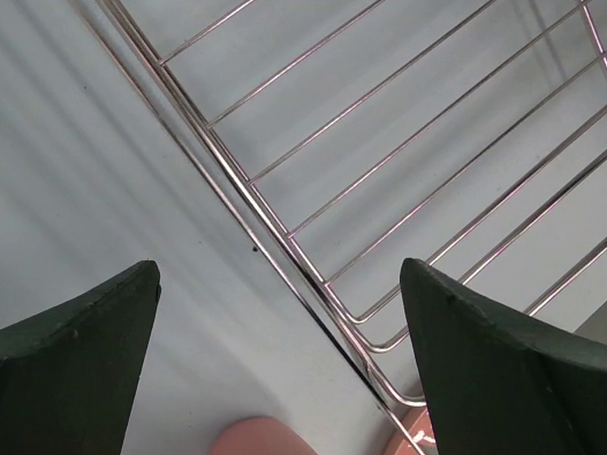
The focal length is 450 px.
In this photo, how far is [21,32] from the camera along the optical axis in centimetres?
16.9

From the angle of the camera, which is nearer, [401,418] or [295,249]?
[295,249]

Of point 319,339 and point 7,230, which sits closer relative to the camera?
point 7,230

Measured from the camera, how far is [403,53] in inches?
8.98

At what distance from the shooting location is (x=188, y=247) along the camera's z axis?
207 mm

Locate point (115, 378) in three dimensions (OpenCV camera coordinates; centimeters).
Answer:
(-4.7, 3.7, 10.8)

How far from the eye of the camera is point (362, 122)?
0.747 ft

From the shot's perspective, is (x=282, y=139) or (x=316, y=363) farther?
(x=316, y=363)

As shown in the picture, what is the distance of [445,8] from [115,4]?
0.163 meters

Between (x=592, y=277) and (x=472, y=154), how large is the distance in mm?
127

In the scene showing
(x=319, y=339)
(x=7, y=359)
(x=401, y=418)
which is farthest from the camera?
(x=401, y=418)

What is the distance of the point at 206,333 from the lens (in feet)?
0.714

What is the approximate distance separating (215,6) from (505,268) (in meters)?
0.216

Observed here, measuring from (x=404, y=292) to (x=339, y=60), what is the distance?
126mm

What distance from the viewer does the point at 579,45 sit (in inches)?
10.45

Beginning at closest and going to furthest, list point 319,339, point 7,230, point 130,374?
point 130,374, point 7,230, point 319,339

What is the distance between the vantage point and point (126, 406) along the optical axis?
0.115 metres

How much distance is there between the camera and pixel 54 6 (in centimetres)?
17.0

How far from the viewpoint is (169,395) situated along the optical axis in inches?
8.52

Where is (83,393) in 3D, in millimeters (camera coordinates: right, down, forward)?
(-46, 35, 91)

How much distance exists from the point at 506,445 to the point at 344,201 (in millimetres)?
161

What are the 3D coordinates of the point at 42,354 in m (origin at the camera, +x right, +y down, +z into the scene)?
(-0.046, 0.022, 0.075)

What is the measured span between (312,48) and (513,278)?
18.1 centimetres
